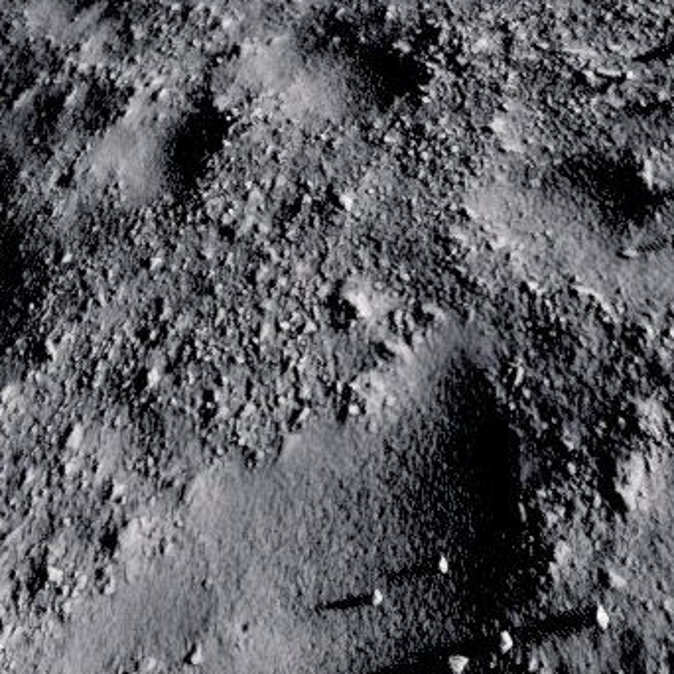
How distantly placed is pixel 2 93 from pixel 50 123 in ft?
2.25

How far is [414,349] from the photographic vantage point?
2.22m

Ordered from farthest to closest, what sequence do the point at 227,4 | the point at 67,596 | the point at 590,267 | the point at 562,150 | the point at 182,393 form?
the point at 227,4
the point at 562,150
the point at 182,393
the point at 590,267
the point at 67,596

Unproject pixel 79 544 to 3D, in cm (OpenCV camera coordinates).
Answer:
(-88, 71, 215)

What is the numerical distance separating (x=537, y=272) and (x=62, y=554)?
192 centimetres

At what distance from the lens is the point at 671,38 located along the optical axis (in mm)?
2746

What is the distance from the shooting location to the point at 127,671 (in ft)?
6.11

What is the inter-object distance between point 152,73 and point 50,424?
90.4 inches

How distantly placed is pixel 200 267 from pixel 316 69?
1.34 meters

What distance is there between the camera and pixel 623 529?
1.71 m

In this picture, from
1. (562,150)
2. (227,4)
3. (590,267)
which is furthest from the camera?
(227,4)

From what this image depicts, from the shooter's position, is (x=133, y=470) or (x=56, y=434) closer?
(x=133, y=470)

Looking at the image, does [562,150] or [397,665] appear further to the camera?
[562,150]

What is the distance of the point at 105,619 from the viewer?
6.47ft

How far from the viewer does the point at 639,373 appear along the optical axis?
1.94m

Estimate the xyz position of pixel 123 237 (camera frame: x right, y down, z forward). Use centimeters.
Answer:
(-101, -46, 301)

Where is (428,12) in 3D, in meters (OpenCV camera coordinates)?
(0.48, -1.70, 3.36)

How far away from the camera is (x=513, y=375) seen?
2.05m

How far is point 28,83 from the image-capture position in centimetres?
416

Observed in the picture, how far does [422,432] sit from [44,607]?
1.36 m

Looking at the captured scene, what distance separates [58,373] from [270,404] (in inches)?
39.2

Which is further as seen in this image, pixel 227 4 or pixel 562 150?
pixel 227 4

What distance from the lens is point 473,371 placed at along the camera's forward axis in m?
2.10
